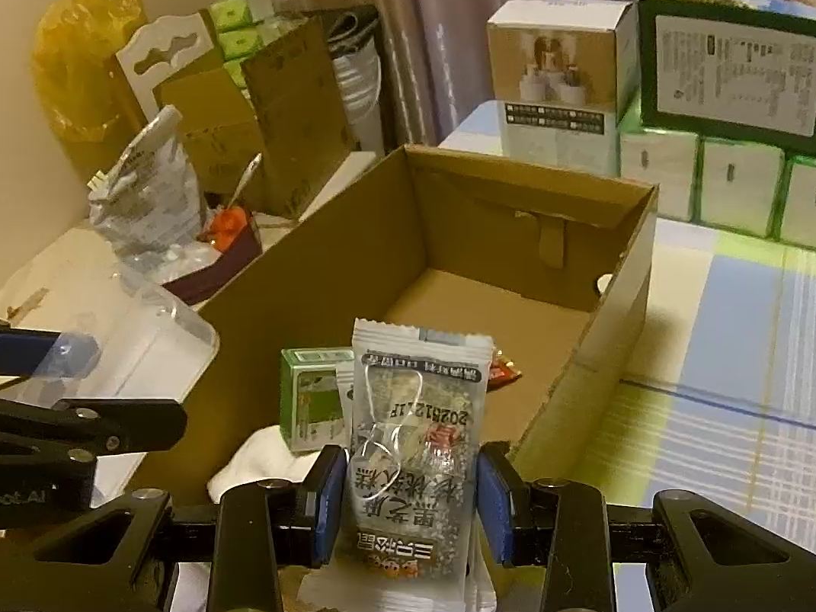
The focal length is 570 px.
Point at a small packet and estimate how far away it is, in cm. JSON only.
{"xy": [417, 384], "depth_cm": 14.8}
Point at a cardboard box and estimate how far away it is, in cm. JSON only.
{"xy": [747, 53], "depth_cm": 38.4}
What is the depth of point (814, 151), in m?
0.404
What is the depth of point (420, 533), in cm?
13.3
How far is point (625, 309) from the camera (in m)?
0.340
